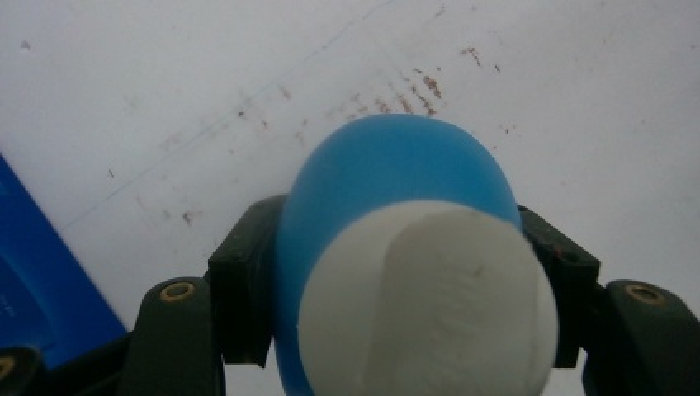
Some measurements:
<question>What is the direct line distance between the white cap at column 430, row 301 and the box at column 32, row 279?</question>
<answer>The segment joining the white cap at column 430, row 301 and the box at column 32, row 279 has a length of 23.3 cm.</answer>
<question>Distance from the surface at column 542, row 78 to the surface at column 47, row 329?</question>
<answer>Measured in 3D, the distance from the surface at column 47, row 329 to the surface at column 542, row 78 is 32.1 cm.</answer>
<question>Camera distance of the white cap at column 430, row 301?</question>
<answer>The range from the camera to the white cap at column 430, row 301 is 5.7 cm.</answer>
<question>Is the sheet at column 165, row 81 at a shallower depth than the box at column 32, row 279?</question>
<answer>No</answer>
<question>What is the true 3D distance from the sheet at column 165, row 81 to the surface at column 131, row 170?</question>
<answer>In the real scene, the sheet at column 165, row 81 and the surface at column 131, row 170 are separated by 6.2 cm, point to point.</answer>
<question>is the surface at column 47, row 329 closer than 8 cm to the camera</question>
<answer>No</answer>
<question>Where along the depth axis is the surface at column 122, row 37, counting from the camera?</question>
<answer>The camera is separated from the surface at column 122, row 37 by 23.3 cm.</answer>
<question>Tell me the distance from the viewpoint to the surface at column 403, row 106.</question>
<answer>The surface at column 403, row 106 has a depth from the camera of 23.1 cm.</answer>
